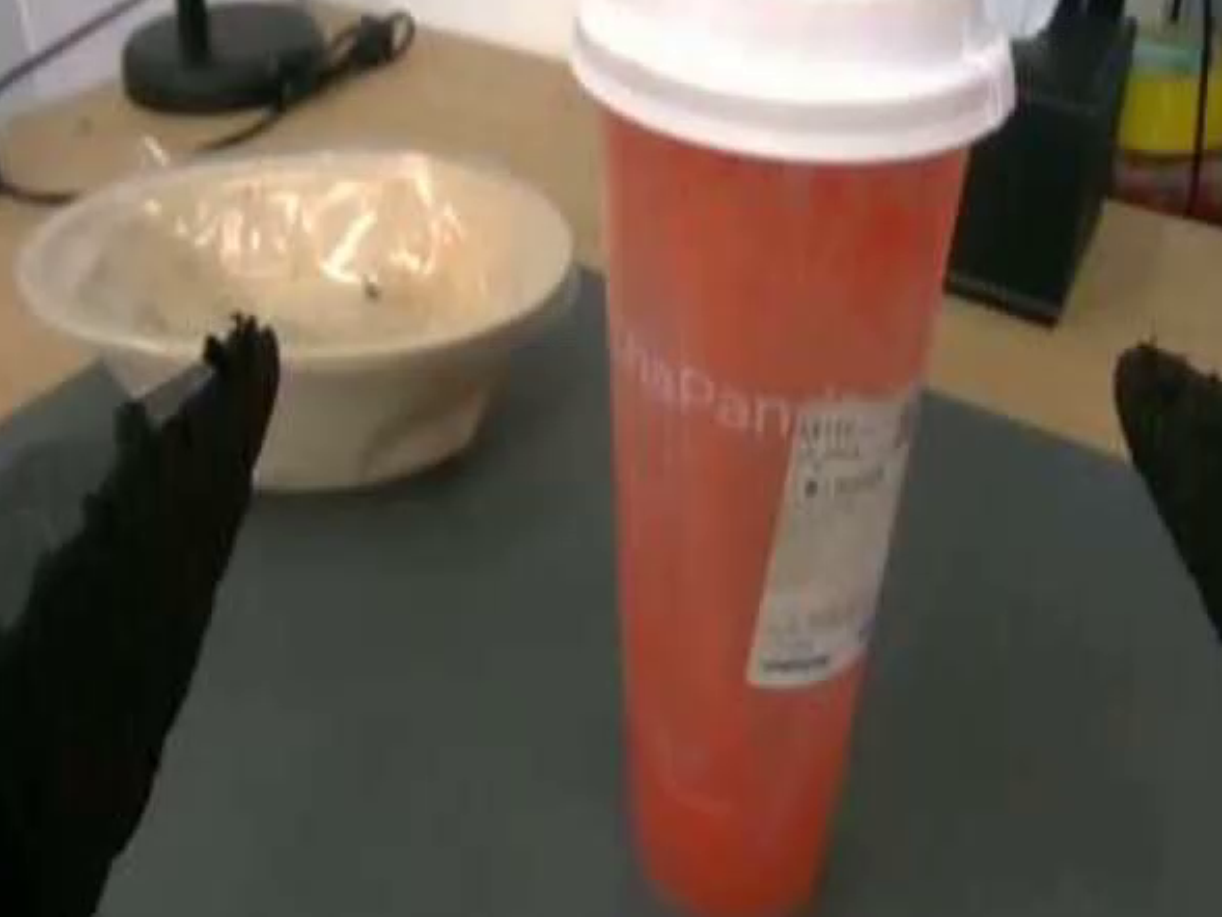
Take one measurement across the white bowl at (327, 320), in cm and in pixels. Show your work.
Real size ≈ 18.2 cm
Edges: (42, 320), (546, 320)
Apparent size = 546 - 42 = 504 px
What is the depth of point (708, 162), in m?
0.187
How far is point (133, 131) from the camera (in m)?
0.682
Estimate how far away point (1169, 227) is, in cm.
60.8
